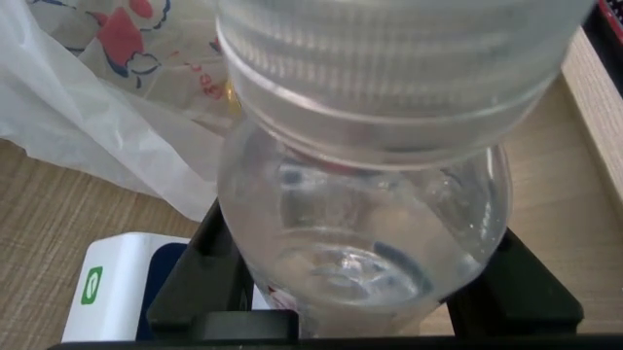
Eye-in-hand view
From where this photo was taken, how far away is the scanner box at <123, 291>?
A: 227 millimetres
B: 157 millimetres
B
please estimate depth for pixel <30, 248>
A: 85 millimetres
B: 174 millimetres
B
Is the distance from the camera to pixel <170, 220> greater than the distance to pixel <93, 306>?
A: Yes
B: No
A
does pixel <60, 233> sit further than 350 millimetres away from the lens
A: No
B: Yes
A
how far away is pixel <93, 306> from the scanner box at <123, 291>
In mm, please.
14 millimetres
